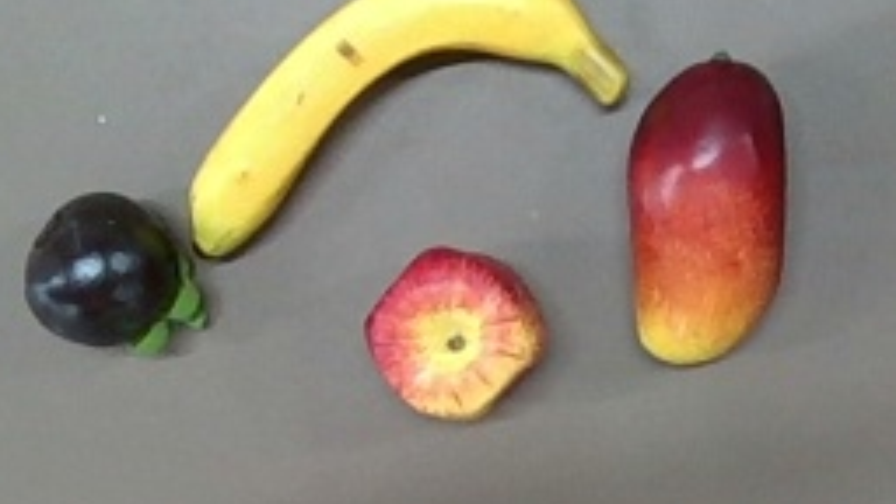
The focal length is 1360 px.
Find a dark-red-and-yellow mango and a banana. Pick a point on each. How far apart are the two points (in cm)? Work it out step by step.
Dark-red-and-yellow mango: at (705, 173), depth ≈ 52.1 cm
Banana: at (456, 1), depth ≈ 52.9 cm
Offset across the image ≈ 11.8 cm
Depth offset = 52.9 - 52.1 = 0.8 cm
Distance = sqrt(offset across the image^2 + depth offset^2) = sqrt(11.8^2 + 0.8^2) = 11.8 cm
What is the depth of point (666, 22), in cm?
56.4
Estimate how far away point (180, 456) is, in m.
0.60
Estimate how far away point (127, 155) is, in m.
0.58
